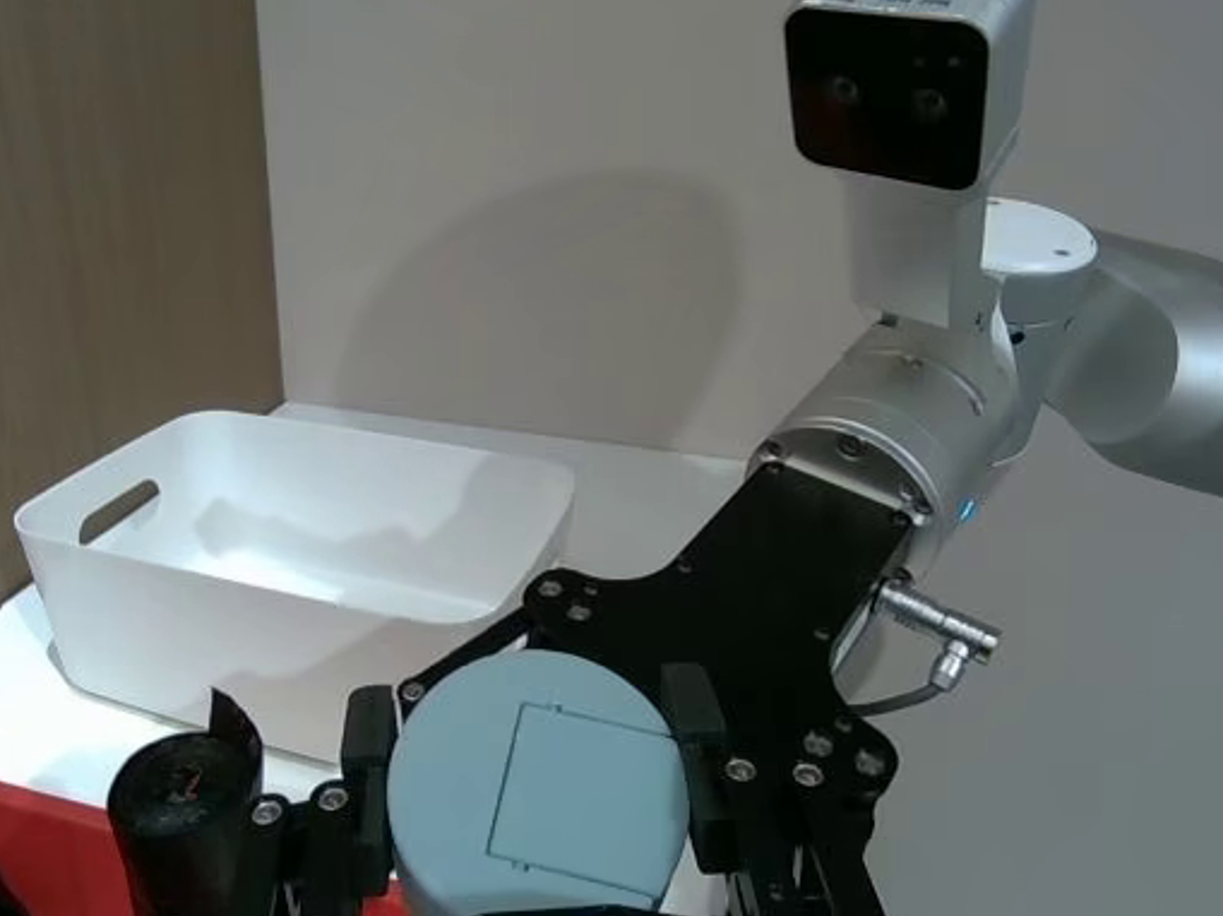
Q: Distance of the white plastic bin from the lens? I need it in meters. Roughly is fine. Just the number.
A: 0.69
